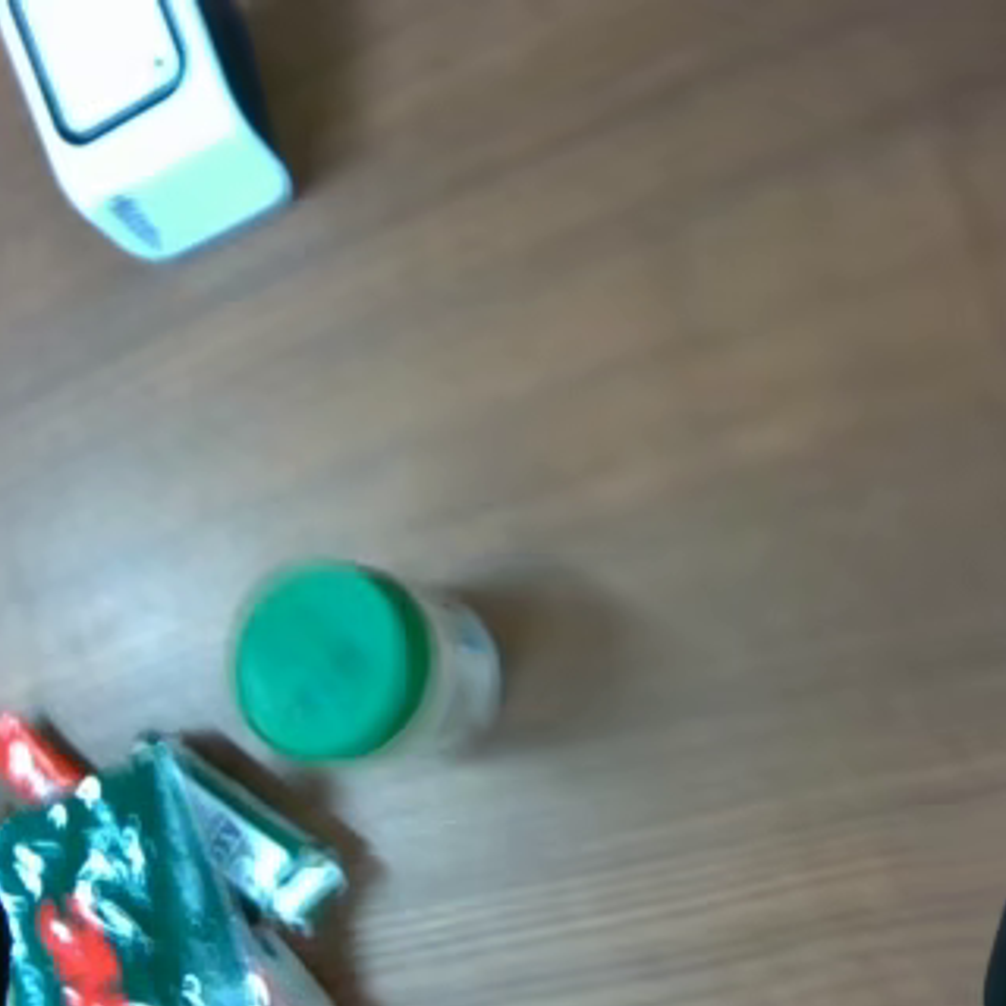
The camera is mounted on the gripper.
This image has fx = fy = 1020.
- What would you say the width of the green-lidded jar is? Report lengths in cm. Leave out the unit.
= 5.9
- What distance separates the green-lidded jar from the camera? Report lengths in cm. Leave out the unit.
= 31.9
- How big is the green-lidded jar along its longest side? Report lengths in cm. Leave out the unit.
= 9.7
